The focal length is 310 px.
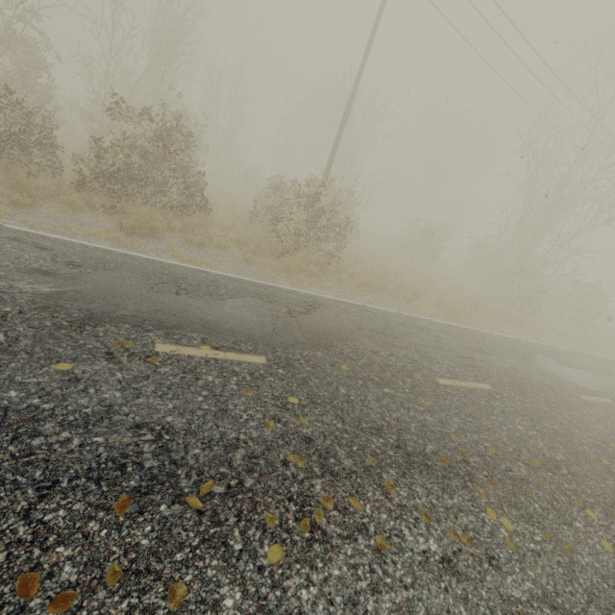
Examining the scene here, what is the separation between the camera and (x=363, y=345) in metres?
6.27

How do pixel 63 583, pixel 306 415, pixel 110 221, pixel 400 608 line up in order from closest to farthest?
pixel 63 583 < pixel 400 608 < pixel 306 415 < pixel 110 221

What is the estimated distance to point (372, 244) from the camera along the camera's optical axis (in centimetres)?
2239

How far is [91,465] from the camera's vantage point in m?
2.50

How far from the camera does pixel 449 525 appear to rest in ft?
10.4

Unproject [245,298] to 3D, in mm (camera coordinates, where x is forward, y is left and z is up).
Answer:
(6480, 1306, 192)

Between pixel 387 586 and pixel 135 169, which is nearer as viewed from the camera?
pixel 387 586

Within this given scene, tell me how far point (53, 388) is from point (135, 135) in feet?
34.0

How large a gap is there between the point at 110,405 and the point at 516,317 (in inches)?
666

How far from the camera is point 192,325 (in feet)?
15.8

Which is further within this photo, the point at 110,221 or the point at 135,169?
the point at 135,169

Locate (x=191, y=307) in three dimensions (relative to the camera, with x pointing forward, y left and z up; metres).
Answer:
(5.29, 1.99, -0.01)

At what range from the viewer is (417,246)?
2188 centimetres

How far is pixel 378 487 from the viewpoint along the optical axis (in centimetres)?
328

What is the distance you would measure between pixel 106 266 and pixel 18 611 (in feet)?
16.8

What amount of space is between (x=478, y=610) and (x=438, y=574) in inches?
13.9

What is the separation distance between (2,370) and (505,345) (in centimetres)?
1192

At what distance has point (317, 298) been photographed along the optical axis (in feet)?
26.8

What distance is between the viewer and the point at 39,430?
2.60m

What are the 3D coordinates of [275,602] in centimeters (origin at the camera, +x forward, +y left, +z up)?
(215, 23, -206)

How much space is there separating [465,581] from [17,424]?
13.5ft

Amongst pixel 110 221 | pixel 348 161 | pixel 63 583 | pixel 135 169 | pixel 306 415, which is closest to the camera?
pixel 63 583

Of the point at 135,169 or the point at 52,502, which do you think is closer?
the point at 52,502
